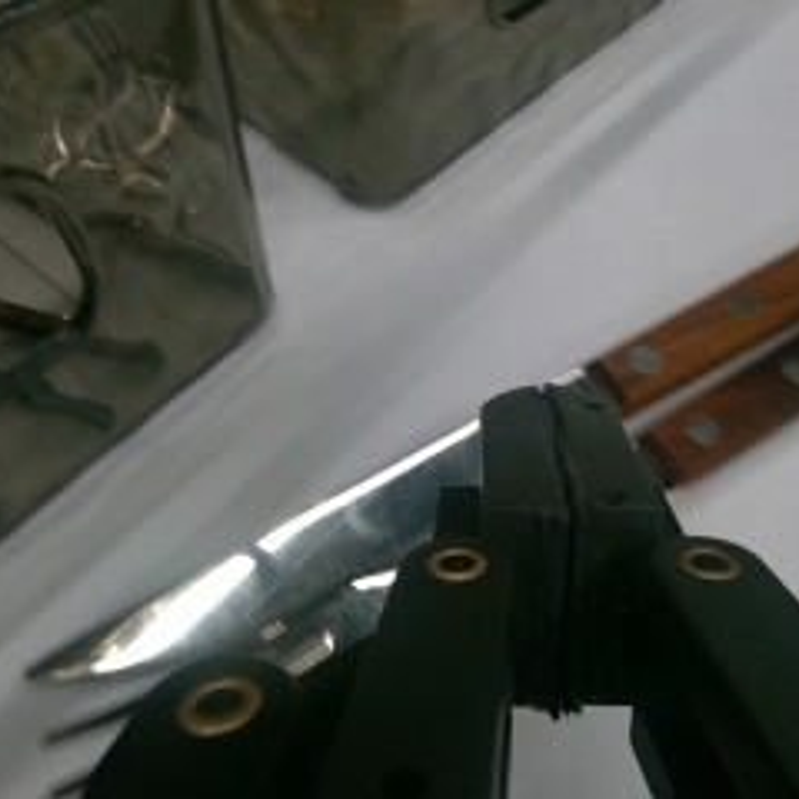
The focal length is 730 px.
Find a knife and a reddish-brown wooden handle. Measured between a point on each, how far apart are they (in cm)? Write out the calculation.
Knife: at (344, 540), depth ≈ 12.9 cm
Reddish-brown wooden handle: at (797, 287), depth ≈ 15.7 cm
Difference across the image ≈ 10.6 cm
Depth difference = 15.7 - 12.9 = 2.8 cm
Total distance = sqrt(difference across the image^2 + depth difference^2) = sqrt(10.6^2 + 2.8^2) = 11.0 cm
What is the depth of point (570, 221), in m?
0.174
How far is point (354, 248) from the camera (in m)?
0.164
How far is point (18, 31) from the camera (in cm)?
7.6
